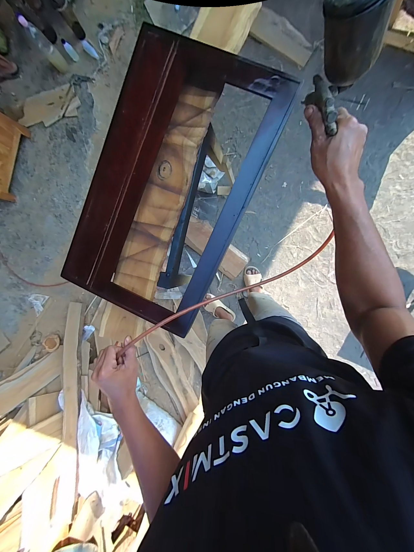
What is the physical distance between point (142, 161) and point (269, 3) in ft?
4.555

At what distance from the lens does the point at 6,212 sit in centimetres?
132.3

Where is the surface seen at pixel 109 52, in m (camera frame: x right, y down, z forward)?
(-0.581, -1.330, 1.190)

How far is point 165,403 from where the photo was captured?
1.494 m

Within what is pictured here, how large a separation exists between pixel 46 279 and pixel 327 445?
1.760m

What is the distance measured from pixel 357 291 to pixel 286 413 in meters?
0.258

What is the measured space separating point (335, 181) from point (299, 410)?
349 millimetres

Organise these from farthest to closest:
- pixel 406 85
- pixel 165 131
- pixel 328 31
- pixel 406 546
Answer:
pixel 406 85 > pixel 165 131 > pixel 328 31 > pixel 406 546

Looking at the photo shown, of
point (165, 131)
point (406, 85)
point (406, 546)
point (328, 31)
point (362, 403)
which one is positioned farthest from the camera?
point (406, 85)

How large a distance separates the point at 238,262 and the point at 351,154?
3.309 feet

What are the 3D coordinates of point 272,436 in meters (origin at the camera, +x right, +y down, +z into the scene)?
(0.065, 0.162, 0.201)

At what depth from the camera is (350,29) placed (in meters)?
0.259

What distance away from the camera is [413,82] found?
1.147 m

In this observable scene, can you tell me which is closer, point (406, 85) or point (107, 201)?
point (107, 201)

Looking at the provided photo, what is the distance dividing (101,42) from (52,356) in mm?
2041

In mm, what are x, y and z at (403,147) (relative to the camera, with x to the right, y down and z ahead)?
(1158, -757, 1177)

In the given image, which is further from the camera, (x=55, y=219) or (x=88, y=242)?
(x=55, y=219)

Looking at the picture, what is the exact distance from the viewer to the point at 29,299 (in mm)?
1434

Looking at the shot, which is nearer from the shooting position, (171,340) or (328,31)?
(328,31)

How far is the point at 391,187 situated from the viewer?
1.206 metres

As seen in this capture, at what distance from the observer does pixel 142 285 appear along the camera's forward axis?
668mm

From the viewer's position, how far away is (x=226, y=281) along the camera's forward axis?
138.5 centimetres

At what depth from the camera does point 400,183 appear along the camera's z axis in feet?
3.925
